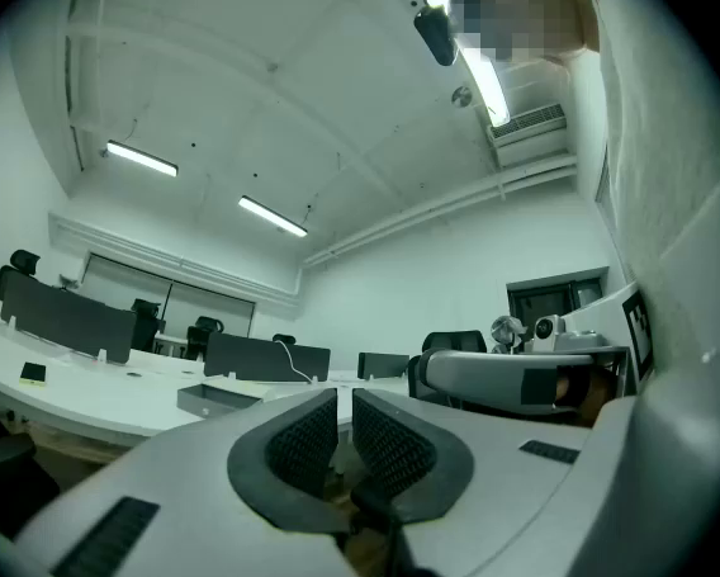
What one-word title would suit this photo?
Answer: Office
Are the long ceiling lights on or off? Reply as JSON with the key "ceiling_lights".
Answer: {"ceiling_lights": "on"}
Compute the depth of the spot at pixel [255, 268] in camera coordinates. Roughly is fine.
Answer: Approximately 3.7 m.
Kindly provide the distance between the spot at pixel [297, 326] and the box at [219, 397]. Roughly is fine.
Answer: Approximately 3.8 m.
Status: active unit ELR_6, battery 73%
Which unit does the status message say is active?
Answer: The active unit is ELR_6.
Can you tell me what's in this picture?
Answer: A wide-angle view past two dark gripper jaws shows an office with white desks, dark divider panels, black chairs and pale walls.
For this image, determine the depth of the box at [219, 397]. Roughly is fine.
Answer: Approximately 0.5 m.
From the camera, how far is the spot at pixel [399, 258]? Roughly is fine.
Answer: Approximately 3.0 m.
